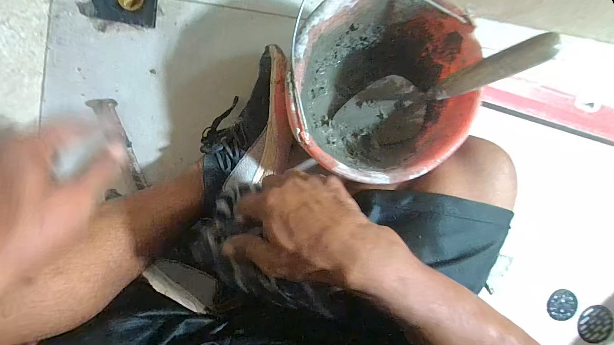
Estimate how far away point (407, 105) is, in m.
0.34
